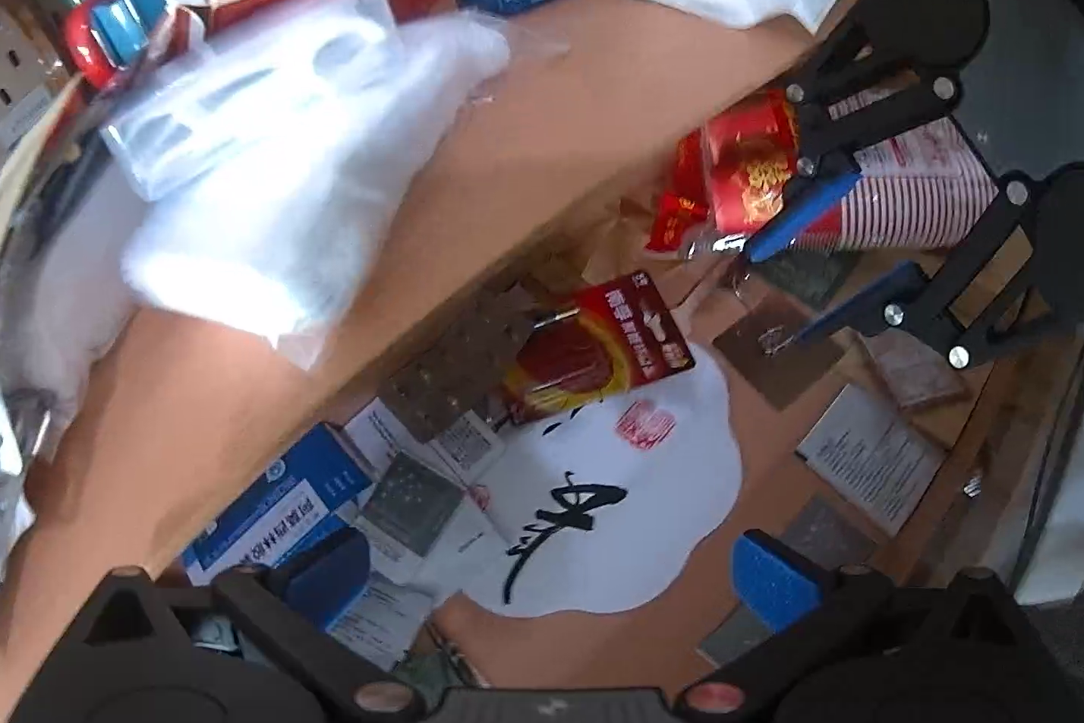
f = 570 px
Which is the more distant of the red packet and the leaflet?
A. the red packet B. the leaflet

A.

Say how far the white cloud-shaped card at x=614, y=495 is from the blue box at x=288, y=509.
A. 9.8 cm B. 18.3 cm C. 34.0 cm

B.

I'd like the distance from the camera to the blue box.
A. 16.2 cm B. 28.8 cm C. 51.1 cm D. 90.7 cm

B.

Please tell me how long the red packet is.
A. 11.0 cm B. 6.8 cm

A.

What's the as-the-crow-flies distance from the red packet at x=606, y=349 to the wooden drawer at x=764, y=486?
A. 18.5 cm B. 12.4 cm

B.

